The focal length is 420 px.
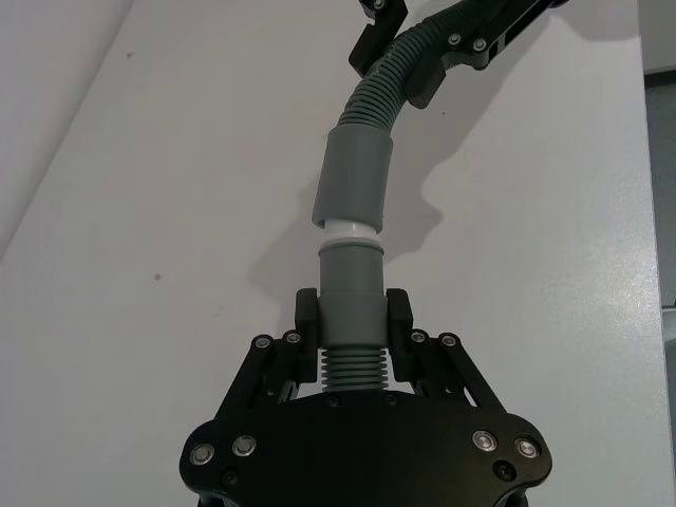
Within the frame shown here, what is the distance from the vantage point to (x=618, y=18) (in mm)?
303

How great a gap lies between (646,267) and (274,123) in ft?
0.94

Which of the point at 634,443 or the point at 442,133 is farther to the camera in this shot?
the point at 442,133

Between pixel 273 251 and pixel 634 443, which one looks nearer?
pixel 634 443

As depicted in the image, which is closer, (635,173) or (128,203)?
(635,173)

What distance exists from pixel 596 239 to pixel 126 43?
0.49 meters

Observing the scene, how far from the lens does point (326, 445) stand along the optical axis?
96 mm

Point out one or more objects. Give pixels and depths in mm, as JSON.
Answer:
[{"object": "grey collar", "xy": [354, 174], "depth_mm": 164}]

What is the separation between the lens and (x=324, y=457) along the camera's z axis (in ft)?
0.30

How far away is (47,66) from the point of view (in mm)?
402

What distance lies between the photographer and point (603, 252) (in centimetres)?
24.5

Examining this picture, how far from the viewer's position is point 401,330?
150 millimetres

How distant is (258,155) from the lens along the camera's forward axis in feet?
1.14

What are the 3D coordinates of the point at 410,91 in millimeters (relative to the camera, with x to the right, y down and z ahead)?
(30, -66, 176)

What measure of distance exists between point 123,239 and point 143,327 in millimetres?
83

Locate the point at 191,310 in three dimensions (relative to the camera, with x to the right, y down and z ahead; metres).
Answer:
(-0.112, 0.047, 0.314)

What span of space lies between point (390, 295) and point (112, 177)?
1.062 feet

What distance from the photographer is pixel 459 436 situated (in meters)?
0.10
